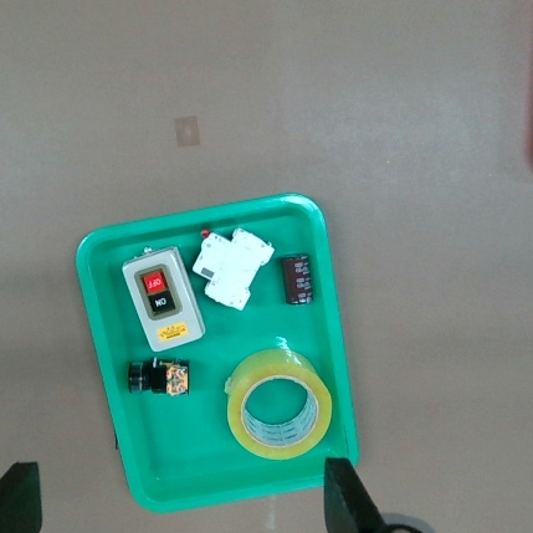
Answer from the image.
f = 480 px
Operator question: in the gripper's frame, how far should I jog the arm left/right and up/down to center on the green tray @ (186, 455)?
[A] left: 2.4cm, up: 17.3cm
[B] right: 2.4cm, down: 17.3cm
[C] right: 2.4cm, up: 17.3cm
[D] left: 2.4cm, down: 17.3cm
D
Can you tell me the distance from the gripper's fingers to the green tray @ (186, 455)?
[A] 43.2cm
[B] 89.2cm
A
